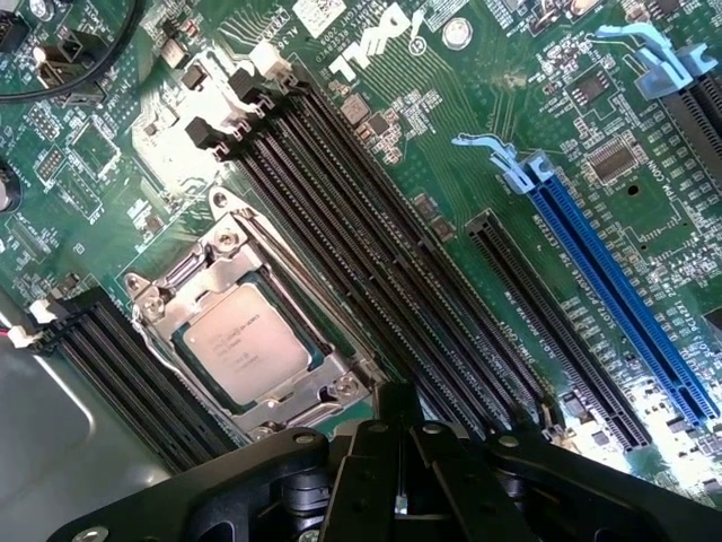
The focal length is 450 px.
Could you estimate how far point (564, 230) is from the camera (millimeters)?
125
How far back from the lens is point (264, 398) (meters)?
0.175
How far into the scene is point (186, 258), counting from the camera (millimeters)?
166
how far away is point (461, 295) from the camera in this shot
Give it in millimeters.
146
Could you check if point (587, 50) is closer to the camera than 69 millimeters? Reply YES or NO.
NO.
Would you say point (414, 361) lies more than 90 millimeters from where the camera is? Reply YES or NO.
YES.
